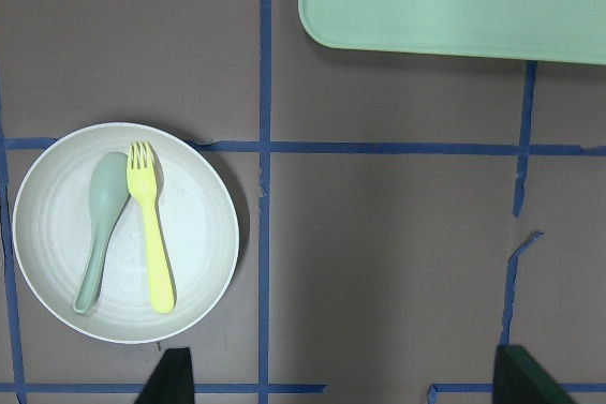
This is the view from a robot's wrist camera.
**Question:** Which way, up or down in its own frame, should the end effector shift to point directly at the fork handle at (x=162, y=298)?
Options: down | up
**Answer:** down

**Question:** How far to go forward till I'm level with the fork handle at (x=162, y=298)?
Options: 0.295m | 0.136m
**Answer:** 0.295m

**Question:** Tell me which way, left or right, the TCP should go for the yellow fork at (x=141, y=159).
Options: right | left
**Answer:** left

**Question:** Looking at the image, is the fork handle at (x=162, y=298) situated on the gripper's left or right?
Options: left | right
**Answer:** left

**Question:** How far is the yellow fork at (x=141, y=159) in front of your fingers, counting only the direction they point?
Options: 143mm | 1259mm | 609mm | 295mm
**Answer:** 295mm

